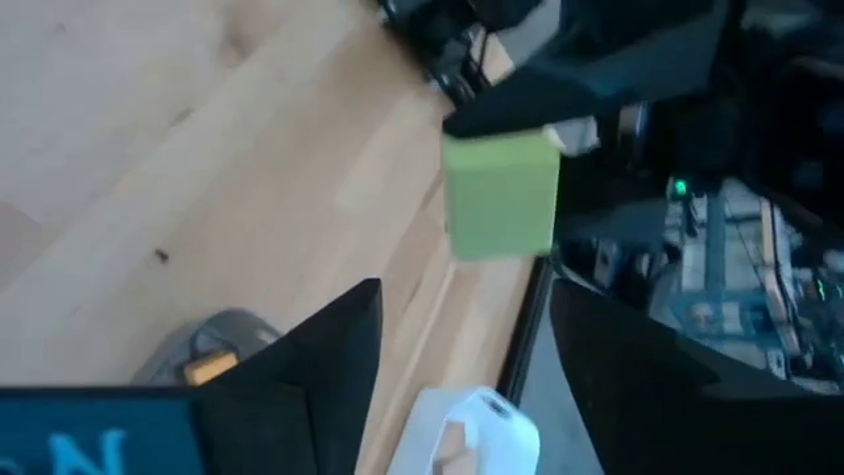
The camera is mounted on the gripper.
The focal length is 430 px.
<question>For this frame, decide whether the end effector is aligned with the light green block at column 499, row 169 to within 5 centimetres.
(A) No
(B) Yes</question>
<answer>(B)</answer>
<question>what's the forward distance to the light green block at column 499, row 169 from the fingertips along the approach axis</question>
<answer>2.0 centimetres</answer>
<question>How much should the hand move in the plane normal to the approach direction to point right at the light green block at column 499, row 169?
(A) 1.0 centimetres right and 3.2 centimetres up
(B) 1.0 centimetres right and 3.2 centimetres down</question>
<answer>(A)</answer>
